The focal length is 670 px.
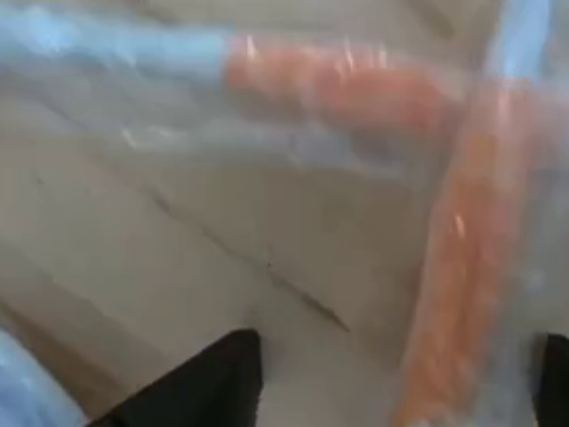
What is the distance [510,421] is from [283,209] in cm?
5.2

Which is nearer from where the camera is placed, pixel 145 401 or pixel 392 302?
pixel 145 401

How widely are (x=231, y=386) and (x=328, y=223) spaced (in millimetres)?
30

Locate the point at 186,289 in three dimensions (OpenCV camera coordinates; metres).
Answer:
(-0.015, 0.012, 0.108)

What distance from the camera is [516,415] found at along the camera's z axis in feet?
0.353

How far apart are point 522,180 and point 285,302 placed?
0.041m

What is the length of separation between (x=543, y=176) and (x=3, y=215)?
83 mm

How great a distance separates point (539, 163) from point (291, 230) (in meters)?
0.038

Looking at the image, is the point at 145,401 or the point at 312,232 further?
the point at 312,232

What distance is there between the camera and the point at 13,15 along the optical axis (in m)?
0.102

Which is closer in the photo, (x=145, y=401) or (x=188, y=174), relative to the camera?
(x=145, y=401)

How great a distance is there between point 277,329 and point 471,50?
0.052 metres

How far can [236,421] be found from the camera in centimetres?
9.4

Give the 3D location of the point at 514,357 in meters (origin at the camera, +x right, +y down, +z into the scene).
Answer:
(0.038, 0.024, 0.106)

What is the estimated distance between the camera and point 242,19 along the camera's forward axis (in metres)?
0.100

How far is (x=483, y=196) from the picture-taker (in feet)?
0.313

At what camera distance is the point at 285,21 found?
3.92 inches

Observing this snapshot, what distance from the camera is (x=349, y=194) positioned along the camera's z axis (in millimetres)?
103

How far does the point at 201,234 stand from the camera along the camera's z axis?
4.17 inches

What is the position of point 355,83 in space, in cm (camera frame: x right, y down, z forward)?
(1.1, -1.9, 10.0)

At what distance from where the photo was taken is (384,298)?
106 mm
